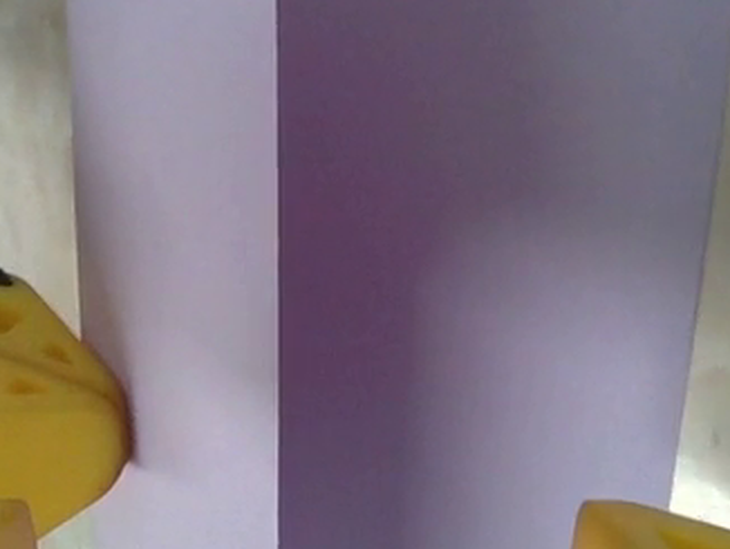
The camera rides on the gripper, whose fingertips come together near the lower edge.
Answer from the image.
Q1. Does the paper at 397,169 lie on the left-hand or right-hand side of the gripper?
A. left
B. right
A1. B.

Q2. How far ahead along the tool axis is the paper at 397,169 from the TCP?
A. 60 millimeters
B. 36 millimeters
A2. A.

